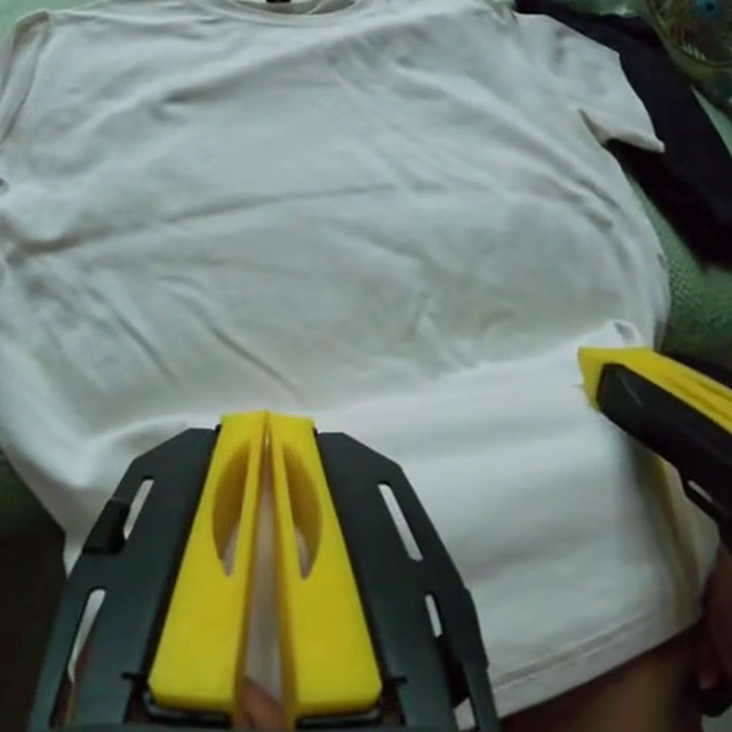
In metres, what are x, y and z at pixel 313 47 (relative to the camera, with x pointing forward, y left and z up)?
(0.385, 0.036, 0.320)

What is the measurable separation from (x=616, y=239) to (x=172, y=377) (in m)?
0.406

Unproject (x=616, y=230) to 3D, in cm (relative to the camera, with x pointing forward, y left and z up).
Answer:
(39.4, -24.4, 13.6)

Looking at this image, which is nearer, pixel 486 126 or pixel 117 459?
pixel 117 459

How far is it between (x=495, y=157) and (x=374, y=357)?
0.785 feet

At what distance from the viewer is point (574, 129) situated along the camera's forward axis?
437 millimetres

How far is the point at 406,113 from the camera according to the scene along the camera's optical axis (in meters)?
0.385

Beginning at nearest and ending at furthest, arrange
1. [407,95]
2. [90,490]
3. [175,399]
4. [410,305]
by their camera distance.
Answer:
[90,490] < [175,399] < [410,305] < [407,95]

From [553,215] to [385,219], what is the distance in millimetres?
161

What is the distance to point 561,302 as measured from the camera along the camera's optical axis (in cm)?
35.2

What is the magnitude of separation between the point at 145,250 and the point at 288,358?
0.425ft

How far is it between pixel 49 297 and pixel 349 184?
0.779ft

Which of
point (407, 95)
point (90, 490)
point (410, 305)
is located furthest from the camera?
point (407, 95)

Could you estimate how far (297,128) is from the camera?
347 mm

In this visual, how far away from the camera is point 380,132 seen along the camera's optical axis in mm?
366

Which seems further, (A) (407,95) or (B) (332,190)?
(A) (407,95)

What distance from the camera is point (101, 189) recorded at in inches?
11.36

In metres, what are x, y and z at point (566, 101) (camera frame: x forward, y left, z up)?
(0.458, -0.244, 0.313)

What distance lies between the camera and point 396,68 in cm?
41.1

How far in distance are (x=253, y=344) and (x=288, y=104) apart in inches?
9.09

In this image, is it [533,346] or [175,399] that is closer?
[175,399]

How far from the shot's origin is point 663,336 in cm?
39.1

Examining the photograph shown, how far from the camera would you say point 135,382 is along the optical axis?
0.258 m
